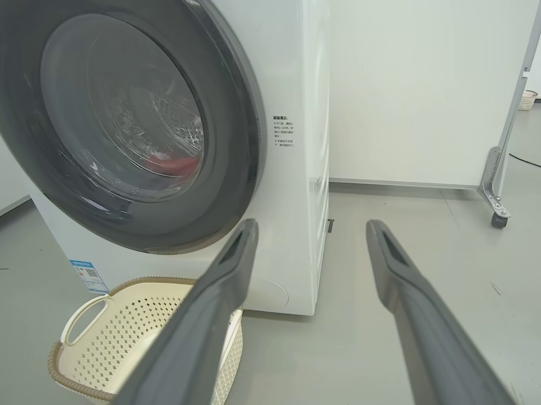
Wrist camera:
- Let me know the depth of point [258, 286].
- Approximately 578 millimeters.
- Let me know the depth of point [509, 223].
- Approximately 856 millimeters.
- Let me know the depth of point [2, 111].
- Approximately 470 millimeters.
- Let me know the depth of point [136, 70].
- Approximately 460 millimeters.
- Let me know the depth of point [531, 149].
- Approximately 1359 millimeters.
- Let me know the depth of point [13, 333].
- Approximately 671 millimeters.
